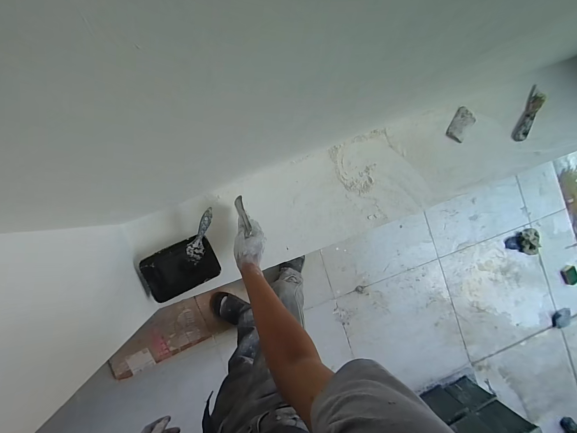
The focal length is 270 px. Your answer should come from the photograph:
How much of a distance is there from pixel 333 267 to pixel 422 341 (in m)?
0.654

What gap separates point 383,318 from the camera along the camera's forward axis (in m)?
1.429

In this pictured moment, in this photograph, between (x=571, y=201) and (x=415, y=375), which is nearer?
(x=415, y=375)

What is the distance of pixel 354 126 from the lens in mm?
798

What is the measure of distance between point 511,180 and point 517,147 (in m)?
0.998

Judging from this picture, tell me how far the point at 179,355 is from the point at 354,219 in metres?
1.062

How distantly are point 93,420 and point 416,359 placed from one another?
1587mm

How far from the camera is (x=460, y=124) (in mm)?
844

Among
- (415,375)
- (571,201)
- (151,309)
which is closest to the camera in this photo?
(151,309)

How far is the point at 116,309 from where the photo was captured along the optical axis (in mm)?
527

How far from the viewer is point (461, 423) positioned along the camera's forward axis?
1.181 m

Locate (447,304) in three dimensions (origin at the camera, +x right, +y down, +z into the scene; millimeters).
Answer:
(871, 482, 1494)

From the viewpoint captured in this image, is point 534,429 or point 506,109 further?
point 534,429

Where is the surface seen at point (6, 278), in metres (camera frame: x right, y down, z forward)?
(-0.339, 0.074, 0.328)

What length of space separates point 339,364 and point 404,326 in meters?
0.394

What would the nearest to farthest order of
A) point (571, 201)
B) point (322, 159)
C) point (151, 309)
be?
point (151, 309) → point (322, 159) → point (571, 201)

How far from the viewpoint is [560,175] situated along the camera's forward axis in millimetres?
1682

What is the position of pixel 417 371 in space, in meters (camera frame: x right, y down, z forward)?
(0.698, 0.834, 1.472)

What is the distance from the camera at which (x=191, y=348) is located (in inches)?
50.39

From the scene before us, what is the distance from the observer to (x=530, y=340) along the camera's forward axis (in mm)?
1670

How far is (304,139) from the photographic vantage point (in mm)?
766

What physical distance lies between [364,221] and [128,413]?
4.492 ft

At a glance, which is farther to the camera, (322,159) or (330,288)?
(330,288)
